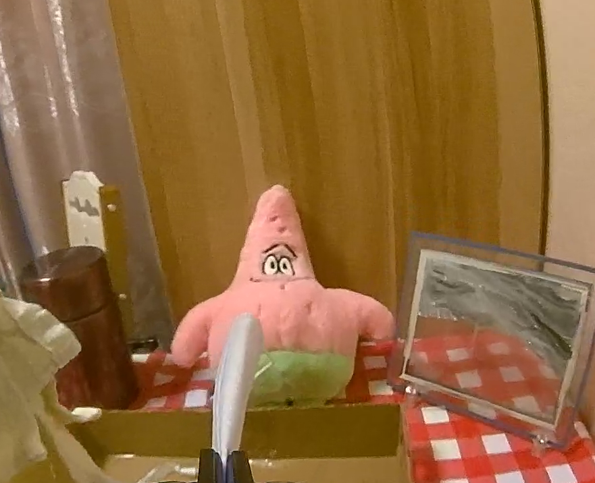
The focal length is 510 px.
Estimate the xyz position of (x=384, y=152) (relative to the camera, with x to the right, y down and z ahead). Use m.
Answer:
(0.104, -0.107, 0.588)

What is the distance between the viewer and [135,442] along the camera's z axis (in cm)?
46.7

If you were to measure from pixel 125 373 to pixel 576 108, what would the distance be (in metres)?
0.609

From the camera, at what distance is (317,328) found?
506 millimetres

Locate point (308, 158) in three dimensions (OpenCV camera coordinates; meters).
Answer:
(0.015, -0.099, 0.594)

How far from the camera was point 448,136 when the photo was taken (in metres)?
0.575

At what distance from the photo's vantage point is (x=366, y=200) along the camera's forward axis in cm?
60.7

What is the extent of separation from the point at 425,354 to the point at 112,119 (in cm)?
125.0

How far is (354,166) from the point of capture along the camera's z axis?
59.5cm

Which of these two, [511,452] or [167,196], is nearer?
[511,452]

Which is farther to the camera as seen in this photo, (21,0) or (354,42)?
(21,0)

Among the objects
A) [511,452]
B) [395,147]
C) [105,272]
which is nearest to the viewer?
[511,452]

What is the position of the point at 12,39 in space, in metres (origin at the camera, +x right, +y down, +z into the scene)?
(-0.868, -0.702, 1.351)

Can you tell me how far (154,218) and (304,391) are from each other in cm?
29.5

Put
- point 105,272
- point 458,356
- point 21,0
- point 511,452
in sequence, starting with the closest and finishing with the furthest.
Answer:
point 511,452 < point 458,356 < point 105,272 < point 21,0

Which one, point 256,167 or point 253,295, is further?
point 256,167

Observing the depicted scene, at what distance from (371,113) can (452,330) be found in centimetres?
25.8

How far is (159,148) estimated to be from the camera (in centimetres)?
59.8

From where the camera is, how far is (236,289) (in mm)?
547

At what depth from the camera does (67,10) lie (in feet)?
4.284

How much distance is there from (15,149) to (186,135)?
1170mm

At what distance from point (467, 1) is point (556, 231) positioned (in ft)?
0.960

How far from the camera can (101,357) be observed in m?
0.540
